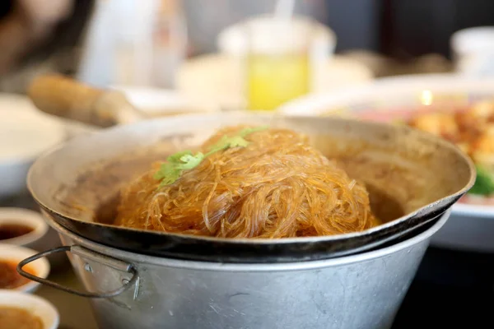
Can you tell me whether the metal wok near (357, 145) or the cooked noodle pile near (251, 193) is closer to the camera? Reply in plain English. The nearer one is the cooked noodle pile.
Distance between the green herb garnish near (195, 159) and the metal wok near (357, 145) please
[metres] No need to be exact. Reply in plain English. 0.10 m
From end to end, how long is the cooked noodle pile near (251, 193)? [metres] No need to be exact. Reply in plain English. close to 0.12 m
Compute the depth of the green herb garnish near (195, 159) in camera coordinates. [metres] No need to be exact. Reply in plain English. The green herb garnish near (195, 159) sits about 0.42 m away.
From this vantage point, how far off is the bucket handle near (87, 255)? [metres] No need to be exact. Reply in plain English. Looks like 0.38 m.
